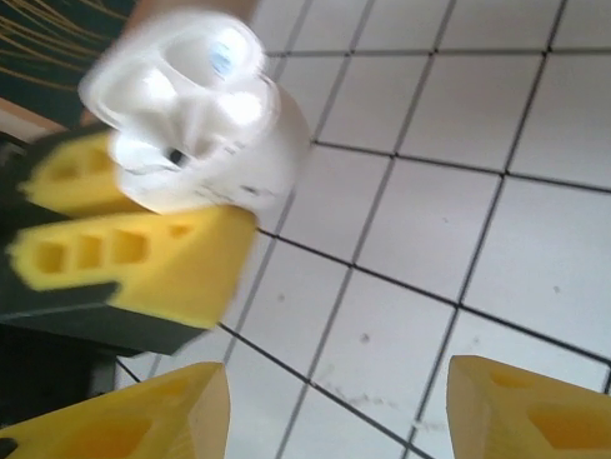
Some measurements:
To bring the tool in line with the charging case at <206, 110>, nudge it left.
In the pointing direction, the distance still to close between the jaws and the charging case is 0.047 m.
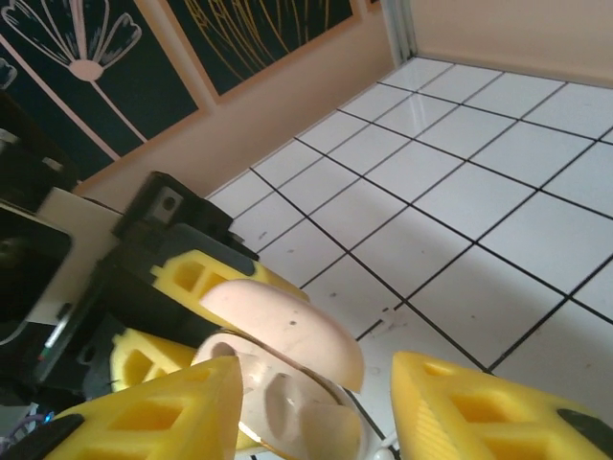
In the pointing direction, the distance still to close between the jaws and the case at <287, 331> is 0.006 m.
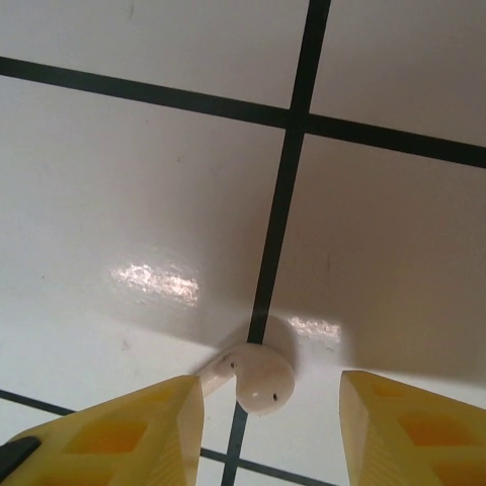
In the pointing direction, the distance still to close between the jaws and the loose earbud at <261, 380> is 0.007 m.
